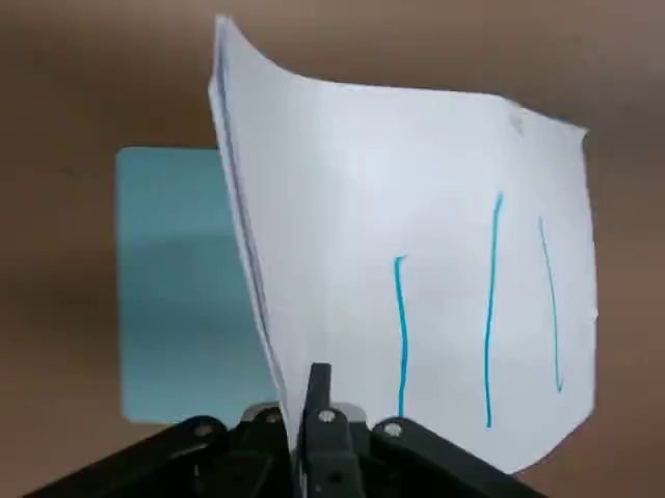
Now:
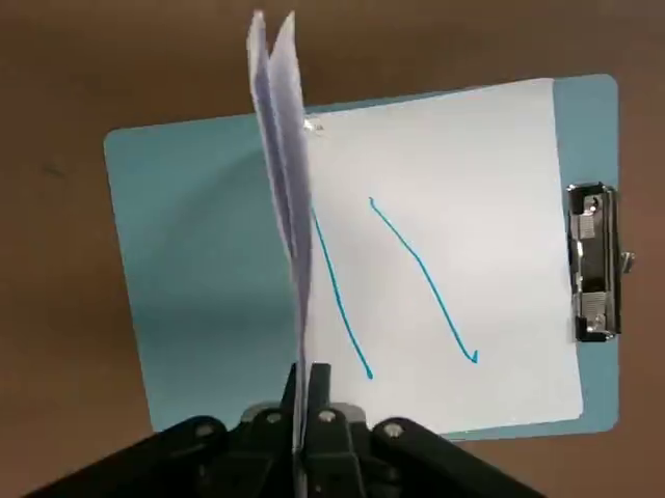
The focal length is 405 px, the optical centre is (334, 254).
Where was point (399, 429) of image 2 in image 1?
on the gripper
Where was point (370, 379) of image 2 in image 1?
hidden
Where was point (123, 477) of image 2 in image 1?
on the gripper
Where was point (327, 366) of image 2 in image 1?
on the gripper
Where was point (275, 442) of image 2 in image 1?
on the gripper
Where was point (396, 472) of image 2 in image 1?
on the gripper
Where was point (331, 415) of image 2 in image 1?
on the gripper
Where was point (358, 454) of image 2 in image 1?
on the gripper
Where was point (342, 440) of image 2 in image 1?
on the gripper
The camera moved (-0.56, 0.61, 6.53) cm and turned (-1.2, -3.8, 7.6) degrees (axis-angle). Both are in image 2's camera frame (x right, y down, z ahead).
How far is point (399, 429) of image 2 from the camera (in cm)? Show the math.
In image 1: it moves with the camera, so can't triangulate
Depth ≈ 10.3 cm
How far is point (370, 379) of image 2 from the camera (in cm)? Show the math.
In image 1: hidden, so can't triangulate
Depth ≈ 26.2 cm
